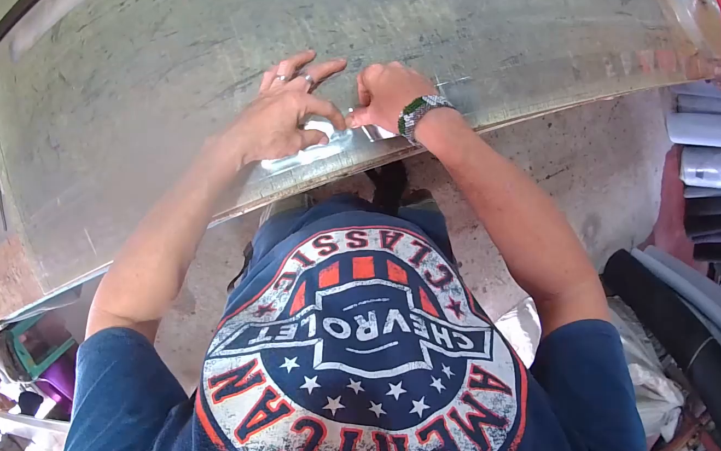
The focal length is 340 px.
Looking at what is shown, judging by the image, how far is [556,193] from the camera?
4.420 ft

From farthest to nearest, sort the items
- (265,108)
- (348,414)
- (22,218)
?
(22,218) → (265,108) → (348,414)

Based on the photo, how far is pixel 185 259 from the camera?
314mm

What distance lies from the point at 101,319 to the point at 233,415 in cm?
18.5

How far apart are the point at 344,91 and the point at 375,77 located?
0.081 m

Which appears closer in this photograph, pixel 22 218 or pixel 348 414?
pixel 348 414

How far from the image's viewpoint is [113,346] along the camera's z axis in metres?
0.214

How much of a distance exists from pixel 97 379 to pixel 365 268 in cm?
24.3

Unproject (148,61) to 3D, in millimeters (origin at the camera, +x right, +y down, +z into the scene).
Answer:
(-296, -246, 375)

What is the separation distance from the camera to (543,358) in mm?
255

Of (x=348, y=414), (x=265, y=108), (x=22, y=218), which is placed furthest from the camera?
(x=22, y=218)

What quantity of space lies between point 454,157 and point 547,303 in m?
0.170

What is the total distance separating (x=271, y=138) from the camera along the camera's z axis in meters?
0.347

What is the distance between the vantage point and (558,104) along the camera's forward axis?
44.4 cm

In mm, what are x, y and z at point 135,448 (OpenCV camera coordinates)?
(-149, 154, 154)

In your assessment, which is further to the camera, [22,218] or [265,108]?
[22,218]

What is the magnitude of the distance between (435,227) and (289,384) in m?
0.401

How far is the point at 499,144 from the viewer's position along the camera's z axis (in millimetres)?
1283

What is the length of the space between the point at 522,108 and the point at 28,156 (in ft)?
2.751

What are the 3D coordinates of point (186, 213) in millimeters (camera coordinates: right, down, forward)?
(-170, -13, 300)

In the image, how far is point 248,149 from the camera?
0.335 m

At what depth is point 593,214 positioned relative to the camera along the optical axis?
1.335 metres
